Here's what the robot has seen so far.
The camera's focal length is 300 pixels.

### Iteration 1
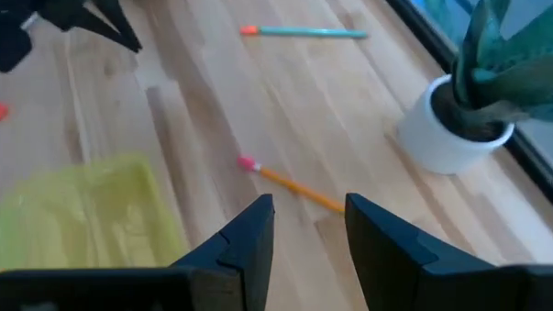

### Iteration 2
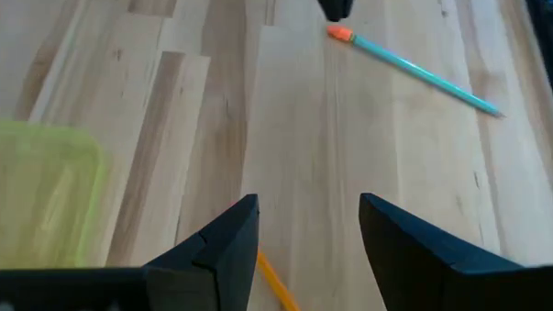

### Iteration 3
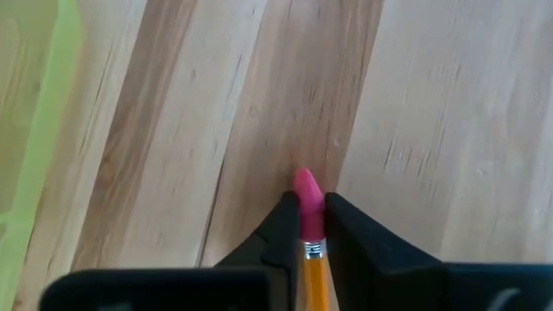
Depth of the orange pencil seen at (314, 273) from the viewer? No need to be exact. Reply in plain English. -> Close to 10 cm.
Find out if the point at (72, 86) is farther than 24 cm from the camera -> no
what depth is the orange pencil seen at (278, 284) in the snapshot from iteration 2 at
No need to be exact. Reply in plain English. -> 22 cm, roughly.
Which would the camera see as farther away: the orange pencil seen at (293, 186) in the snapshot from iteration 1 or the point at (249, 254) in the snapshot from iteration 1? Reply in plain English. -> The orange pencil seen at (293, 186) in the snapshot from iteration 1 is further.
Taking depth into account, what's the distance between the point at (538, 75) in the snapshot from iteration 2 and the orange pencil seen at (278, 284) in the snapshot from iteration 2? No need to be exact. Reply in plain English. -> Around 37 cm, point to point.
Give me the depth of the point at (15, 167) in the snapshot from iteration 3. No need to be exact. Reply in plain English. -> 11 cm.
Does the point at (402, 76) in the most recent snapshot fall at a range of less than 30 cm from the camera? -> yes
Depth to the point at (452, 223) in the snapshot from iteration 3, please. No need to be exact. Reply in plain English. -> The camera is 11 cm from the point at (452, 223) in the snapshot from iteration 3.
